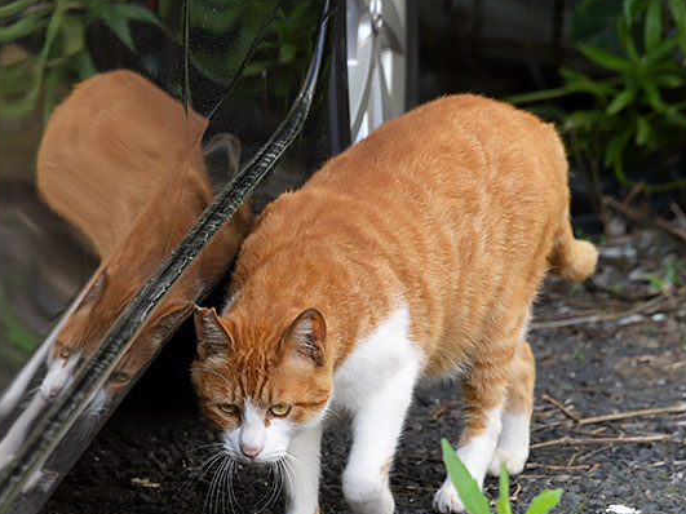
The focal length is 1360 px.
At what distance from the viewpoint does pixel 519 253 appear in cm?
317

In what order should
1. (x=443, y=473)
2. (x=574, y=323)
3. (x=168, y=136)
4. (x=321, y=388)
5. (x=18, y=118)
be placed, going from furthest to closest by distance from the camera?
(x=574, y=323) → (x=443, y=473) → (x=321, y=388) → (x=168, y=136) → (x=18, y=118)

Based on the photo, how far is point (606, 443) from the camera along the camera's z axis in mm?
3418

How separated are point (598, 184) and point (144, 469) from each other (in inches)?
105

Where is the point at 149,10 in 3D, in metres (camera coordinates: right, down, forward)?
(-0.29, -0.37, 2.03)

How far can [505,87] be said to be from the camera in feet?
18.9

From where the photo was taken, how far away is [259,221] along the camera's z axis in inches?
117

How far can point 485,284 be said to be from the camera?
3117 millimetres

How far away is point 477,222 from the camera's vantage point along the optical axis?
10.0 feet

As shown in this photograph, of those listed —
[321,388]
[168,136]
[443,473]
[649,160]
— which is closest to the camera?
[168,136]

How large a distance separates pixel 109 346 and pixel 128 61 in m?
0.46

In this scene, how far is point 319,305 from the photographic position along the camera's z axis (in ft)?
8.86

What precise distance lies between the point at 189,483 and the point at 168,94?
4.10 ft

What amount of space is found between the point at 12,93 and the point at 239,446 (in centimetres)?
125

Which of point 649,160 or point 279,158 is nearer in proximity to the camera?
point 279,158

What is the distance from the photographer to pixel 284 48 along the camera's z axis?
295cm

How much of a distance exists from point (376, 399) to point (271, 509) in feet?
1.34

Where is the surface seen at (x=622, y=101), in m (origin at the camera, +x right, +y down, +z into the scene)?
(1.02, -0.57, 4.96)

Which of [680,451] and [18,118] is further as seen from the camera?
[680,451]

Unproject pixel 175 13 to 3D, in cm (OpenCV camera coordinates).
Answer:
(-27, -39, 215)

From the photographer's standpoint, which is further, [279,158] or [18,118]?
[279,158]

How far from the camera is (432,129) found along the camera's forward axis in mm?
3122

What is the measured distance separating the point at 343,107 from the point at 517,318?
73 cm
